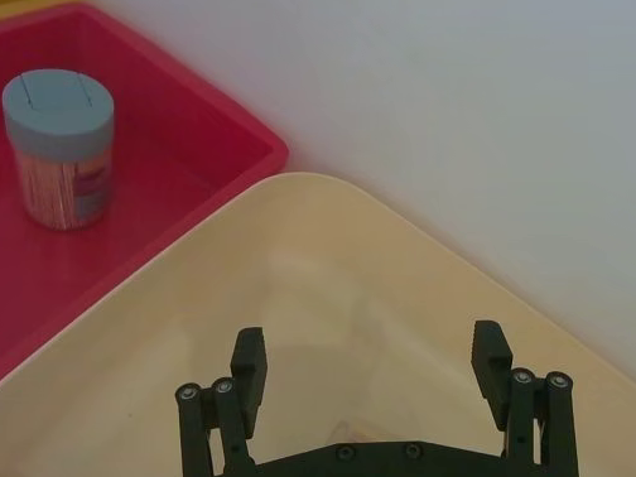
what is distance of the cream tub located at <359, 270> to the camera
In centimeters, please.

31 centimeters

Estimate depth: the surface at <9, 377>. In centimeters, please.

17 centimeters

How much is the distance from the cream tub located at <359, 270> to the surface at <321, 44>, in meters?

0.14 meters

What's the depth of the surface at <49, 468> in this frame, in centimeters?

22 centimeters

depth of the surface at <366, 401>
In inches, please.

11 inches

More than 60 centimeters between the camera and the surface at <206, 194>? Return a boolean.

false

